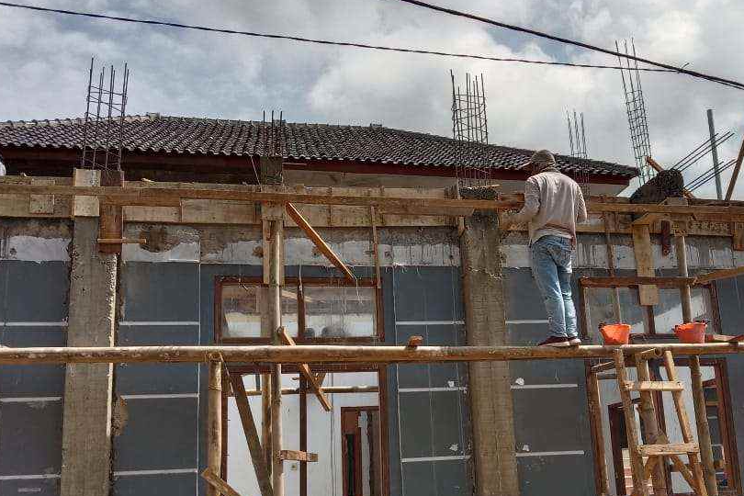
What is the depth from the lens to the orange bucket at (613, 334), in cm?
646.1
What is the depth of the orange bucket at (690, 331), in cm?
683.2
